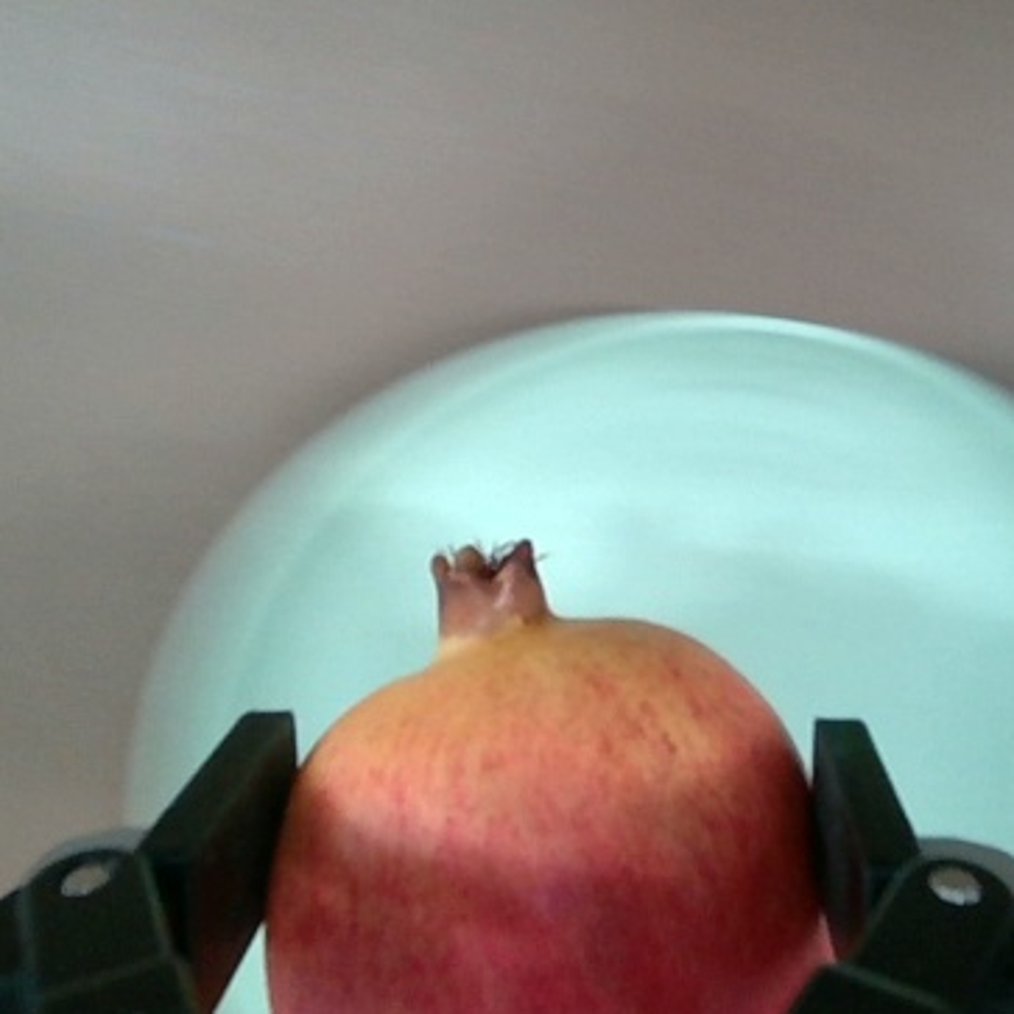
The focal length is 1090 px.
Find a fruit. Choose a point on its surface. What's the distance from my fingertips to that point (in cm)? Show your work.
Where the fingertips would meet: pixel (561, 758), depth ≈ 16.4 cm
Fruit: pixel (548, 833), depth ≈ 12.2 cm
Ahead = object depth − fingertip depth = 12.2 − 16.4 = -4.2 cm
Right of the fingertips ≈ 0.1 cm
Down from the fingertips ≈ -0.6 cm
Total distance = √(ahead² + right² + down²) = √((-4.2)² + 0.1² + (-0.6)²) = 4.2 cm
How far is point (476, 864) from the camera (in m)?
0.121
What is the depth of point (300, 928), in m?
0.125
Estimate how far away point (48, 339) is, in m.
0.236
